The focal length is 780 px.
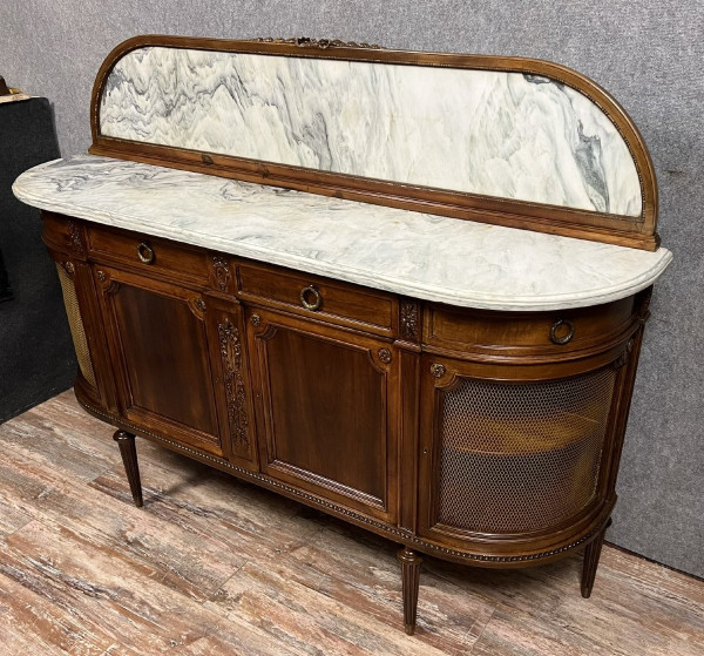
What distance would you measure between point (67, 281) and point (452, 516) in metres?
0.92

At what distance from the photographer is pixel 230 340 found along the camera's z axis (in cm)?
138

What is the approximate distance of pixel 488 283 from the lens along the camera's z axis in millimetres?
1064

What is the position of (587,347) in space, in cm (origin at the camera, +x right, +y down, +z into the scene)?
(34, 3, 112)

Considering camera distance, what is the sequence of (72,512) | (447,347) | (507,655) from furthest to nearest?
(72,512) → (507,655) → (447,347)

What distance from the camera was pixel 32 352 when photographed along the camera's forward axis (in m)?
2.15

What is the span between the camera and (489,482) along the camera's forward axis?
124cm

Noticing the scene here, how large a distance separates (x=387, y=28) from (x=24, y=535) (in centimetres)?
131

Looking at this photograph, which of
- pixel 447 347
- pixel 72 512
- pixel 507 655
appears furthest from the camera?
pixel 72 512

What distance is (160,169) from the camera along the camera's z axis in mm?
1639

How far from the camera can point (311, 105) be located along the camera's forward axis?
1.44 m

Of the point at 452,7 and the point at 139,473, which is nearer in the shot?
the point at 452,7

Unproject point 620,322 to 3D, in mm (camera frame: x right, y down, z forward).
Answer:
(397, -9, 1149)

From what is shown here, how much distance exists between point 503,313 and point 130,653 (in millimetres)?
937

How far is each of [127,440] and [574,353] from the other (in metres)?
1.03

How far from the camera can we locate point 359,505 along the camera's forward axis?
137 centimetres

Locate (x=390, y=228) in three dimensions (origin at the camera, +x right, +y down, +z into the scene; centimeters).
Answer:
(6, -16, 128)

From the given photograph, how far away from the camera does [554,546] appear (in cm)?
129

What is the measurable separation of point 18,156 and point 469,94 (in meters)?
1.27

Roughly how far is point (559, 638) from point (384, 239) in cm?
81

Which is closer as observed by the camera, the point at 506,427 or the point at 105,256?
the point at 506,427

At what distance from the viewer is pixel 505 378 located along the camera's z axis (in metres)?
1.13

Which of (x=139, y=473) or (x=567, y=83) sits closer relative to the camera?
(x=567, y=83)
